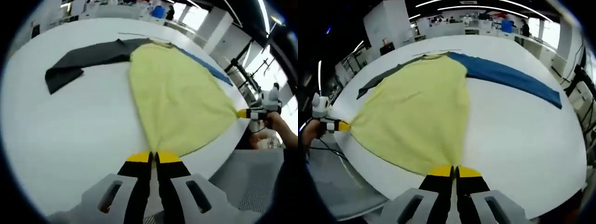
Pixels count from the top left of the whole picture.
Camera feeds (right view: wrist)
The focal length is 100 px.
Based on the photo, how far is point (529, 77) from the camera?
0.211 metres

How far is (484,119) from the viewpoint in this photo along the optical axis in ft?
0.511

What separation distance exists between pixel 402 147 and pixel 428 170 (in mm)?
59

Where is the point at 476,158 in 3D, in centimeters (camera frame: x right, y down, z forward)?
(3.3, 5.1, 12.4)

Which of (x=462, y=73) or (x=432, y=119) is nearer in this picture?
(x=432, y=119)

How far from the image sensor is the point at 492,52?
1.106 feet

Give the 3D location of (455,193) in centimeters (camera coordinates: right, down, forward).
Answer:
(0.4, 9.1, 10.0)

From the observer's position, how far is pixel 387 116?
0.619 ft

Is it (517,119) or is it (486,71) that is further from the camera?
(486,71)

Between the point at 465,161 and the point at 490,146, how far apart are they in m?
0.042

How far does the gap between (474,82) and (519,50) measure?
0.504 metres

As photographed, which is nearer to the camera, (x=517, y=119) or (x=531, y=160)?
(x=531, y=160)

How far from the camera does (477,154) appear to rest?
126 millimetres

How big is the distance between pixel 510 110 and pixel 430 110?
147mm

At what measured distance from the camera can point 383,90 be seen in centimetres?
26.2

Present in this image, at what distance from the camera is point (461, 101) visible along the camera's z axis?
0.580 feet

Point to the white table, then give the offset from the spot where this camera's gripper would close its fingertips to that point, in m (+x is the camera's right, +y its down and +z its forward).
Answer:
[516,126], offset (0.097, -0.045, 0.012)

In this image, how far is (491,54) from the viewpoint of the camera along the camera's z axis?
32.2 centimetres
